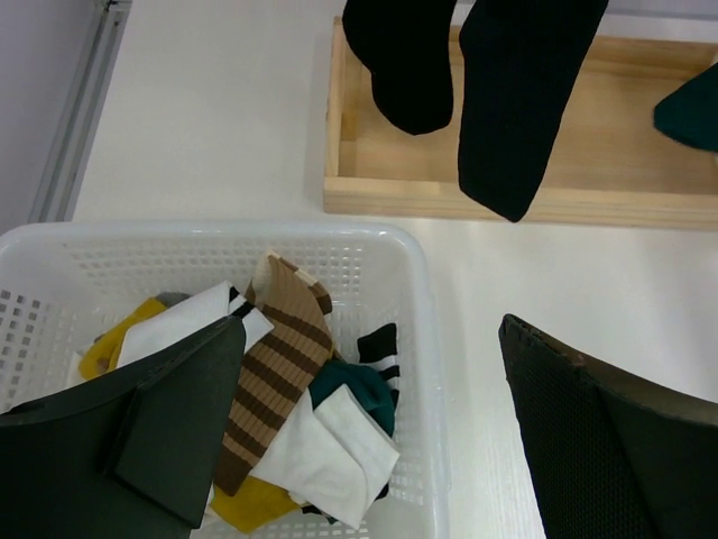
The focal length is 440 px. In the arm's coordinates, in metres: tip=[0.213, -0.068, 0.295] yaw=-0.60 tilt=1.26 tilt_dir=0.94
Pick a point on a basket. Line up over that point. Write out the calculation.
Basket: pixel (421, 338)
Going straight down, the gripper lands at: (348, 399)
Gap right in the image ≈ 0.054 m
Gap up in the image ≈ 0.040 m
Image right, in the arm's axes = (cos(yaw), sin(yaw)) = (cos(-0.60), sin(-0.60)) = (0.825, -0.565)
Image up, in the arm's axes = (-sin(yaw), cos(yaw)) = (0.565, 0.825)
Move = gap right · image right + gap up · image up = 0.054 · (0.825, -0.565) + 0.040 · (0.565, 0.825) = (0.067, 0.002) m
Goal = tip + move = (0.213, -0.068) + (0.067, 0.002) = (0.280, -0.066) m
Distance to move = √(0.067² + 0.002²) = 0.067 m
Lined up before the move (within 0.02 m)? 0.067 ≥ 0.02, so no
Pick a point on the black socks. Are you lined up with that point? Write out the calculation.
Black socks: pixel (511, 101)
Going straight down, the gripper lands at: (348, 399)
Gap right in the image ≈ 0.099 m
Gap up in the image ≈ 0.172 m
Image right, in the arm's axes = (cos(yaw), sin(yaw)) = (cos(-0.60), sin(-0.60)) = (0.825, -0.565)
Image up, in the arm's axes = (-sin(yaw), cos(yaw)) = (0.565, 0.825)
Move = gap right · image right + gap up · image up = 0.099 · (0.825, -0.565) + 0.172 · (0.565, 0.825) = (0.179, 0.086) m
Goal = tip + move = (0.213, -0.068) + (0.179, 0.086) = (0.392, 0.018) m
Distance to move = √(0.179² + 0.086²) = 0.199 m
Lined up (within 0.02 m)? 0.199 ≥ 0.02, so no
